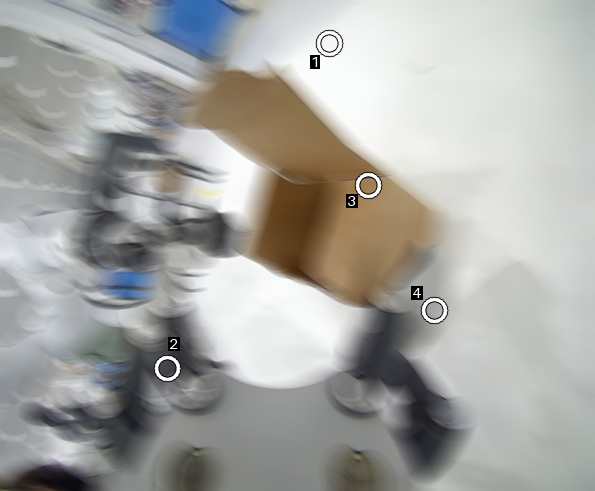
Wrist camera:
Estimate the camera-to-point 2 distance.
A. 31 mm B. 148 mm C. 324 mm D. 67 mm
D.
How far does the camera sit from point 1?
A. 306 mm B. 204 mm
A.
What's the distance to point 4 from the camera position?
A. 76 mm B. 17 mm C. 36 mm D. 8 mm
A.
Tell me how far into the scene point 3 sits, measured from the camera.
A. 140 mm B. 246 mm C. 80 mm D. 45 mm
A.
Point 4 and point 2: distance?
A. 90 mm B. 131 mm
A.
